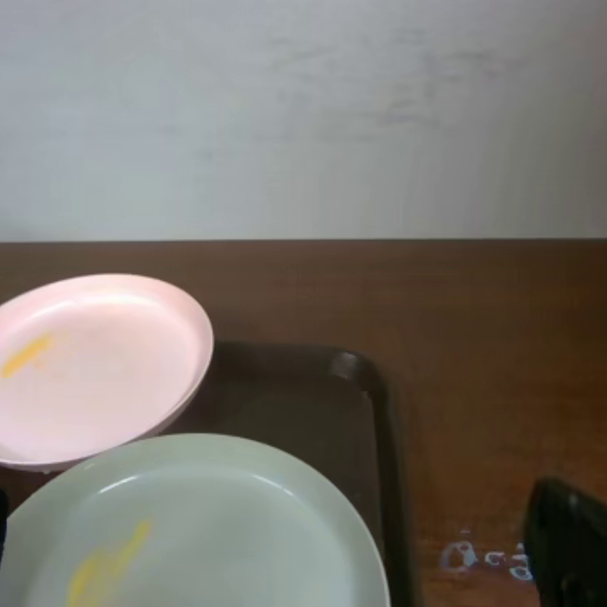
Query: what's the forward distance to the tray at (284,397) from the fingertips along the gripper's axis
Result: 25.1 centimeters
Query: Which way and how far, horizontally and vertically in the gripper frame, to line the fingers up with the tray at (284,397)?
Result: Right 1.4 centimeters, then down 15.0 centimeters
